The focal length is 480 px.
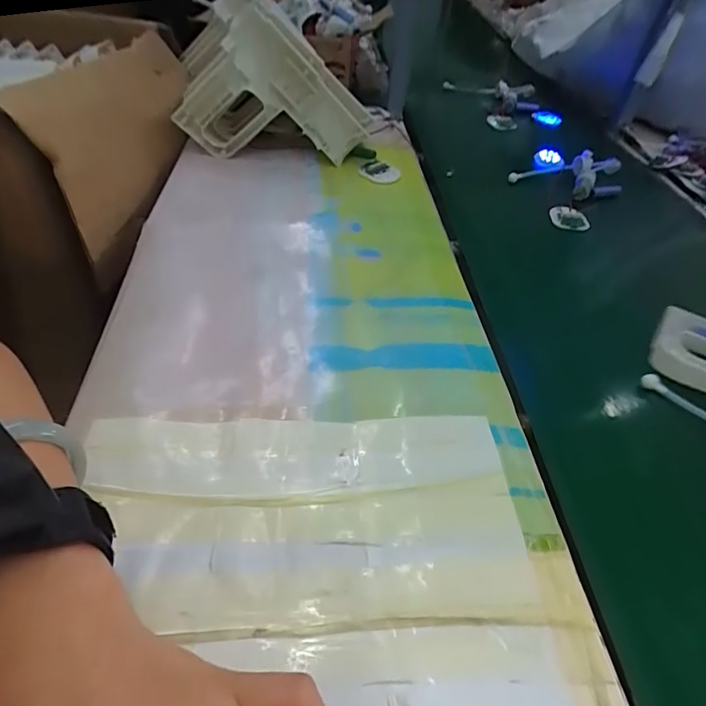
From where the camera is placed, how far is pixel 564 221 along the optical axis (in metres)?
0.632

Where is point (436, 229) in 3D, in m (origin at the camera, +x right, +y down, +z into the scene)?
(0.094, -0.140, 0.546)

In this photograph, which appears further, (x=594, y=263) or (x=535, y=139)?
(x=594, y=263)

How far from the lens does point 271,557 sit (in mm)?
296

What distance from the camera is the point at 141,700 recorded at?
16.6 centimetres

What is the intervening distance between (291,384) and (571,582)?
0.782ft

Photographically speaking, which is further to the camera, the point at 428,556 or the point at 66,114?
the point at 66,114

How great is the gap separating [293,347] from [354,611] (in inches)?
8.81

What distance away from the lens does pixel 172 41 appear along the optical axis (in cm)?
116.1

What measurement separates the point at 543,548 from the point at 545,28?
1074 millimetres

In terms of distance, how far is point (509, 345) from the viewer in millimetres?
1447

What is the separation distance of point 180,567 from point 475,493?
0.637 ft

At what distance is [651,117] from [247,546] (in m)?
0.988

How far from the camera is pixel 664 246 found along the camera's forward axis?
40.16 inches

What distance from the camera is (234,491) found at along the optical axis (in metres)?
0.323

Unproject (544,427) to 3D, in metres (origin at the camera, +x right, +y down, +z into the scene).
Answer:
(0.620, 0.241, 1.562)

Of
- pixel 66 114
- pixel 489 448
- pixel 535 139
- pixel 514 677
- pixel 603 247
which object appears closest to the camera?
pixel 514 677

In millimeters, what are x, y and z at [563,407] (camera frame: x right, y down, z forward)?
(655, 171, 1503)

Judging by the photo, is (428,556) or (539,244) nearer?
(428,556)

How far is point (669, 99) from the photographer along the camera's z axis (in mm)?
837

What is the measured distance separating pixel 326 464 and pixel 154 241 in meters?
0.356

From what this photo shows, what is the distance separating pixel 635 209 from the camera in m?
0.978

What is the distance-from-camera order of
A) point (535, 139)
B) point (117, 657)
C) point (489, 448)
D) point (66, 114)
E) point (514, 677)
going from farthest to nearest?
point (535, 139) → point (66, 114) → point (489, 448) → point (514, 677) → point (117, 657)
